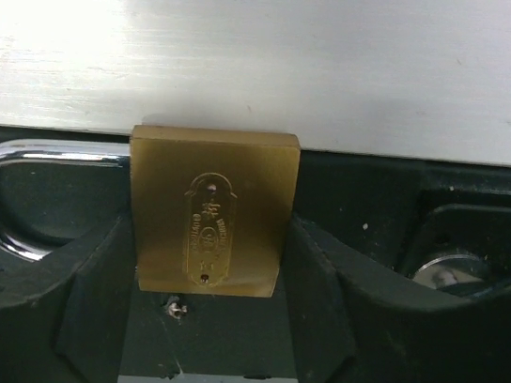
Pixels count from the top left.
the small brass padlock located at [212, 176] camera distance: 12.5cm
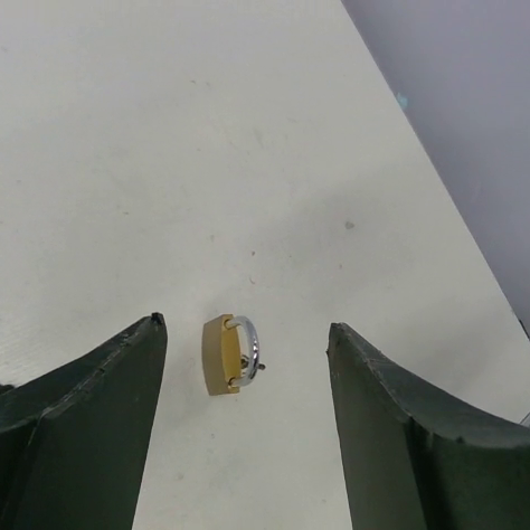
the small brass padlock located at [233, 368] camera distance: 41.3cm
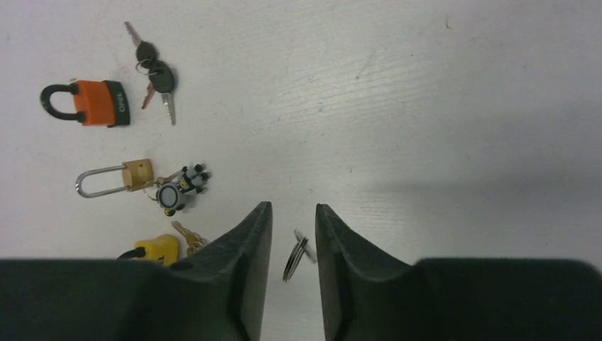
the small brass padlock located at [136, 173] camera distance: 30.2cm
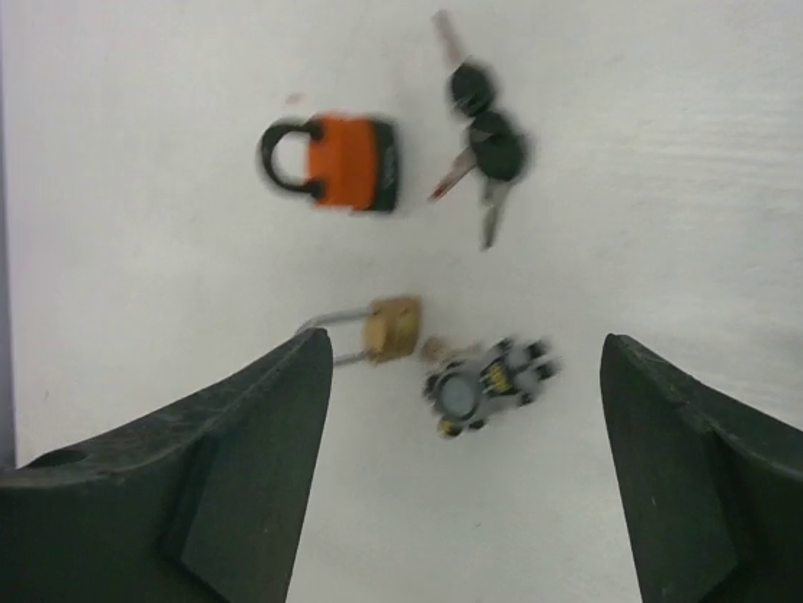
the key located at [470, 84] camera distance: 27.4cm
